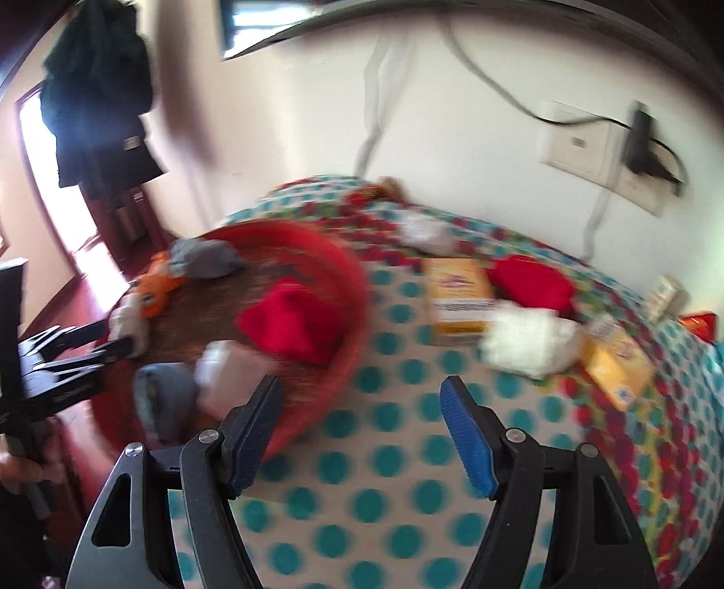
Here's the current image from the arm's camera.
Query: What's the difference between how far the point at x=392, y=302 is and how far the point at x=567, y=384 is from the camera? In cm, please. A rough figure will do. Use a full sentence.
Result: Along the optical axis, the point at x=392, y=302 lies beyond the point at x=567, y=384 by 9cm.
Query: Check which of the point at x=130, y=341 and the point at x=382, y=493 is farther from the camera. Use a full sentence.
Result: Measured from the camera, the farther of the point at x=130, y=341 and the point at x=382, y=493 is the point at x=130, y=341.
Query: between the point at x=531, y=343 and the point at x=331, y=353 which is further from camera
Use a full sentence.
Result: Between the point at x=531, y=343 and the point at x=331, y=353, the object deeper in the scene is the point at x=331, y=353.
Query: Checking: how far is the point at x=582, y=423 from my camera right now? In cm, please. A rough figure will do. Tell me briefly.
Result: Measured from the camera, the point at x=582, y=423 is 16cm away.
Query: If you stretched a string from the point at x=331, y=353 straight to the point at x=130, y=341, how long would it be? In cm, please. A rough figure will do. Use a full sentence.
Result: Measured point to point, the point at x=331, y=353 and the point at x=130, y=341 are 19cm apart.
